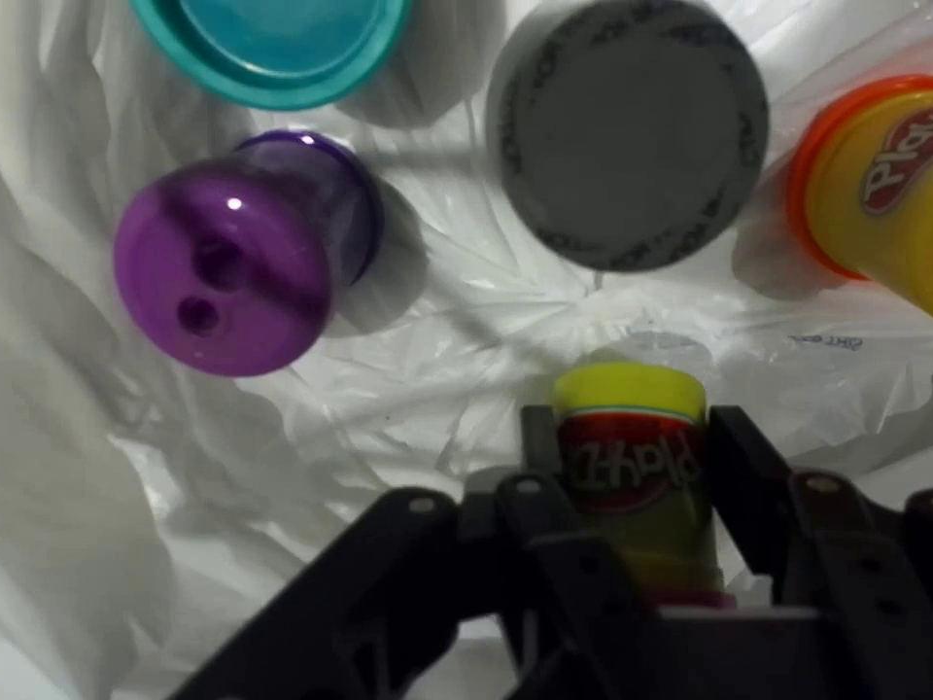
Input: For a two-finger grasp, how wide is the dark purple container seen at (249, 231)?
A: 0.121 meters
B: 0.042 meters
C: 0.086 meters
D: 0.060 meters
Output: B
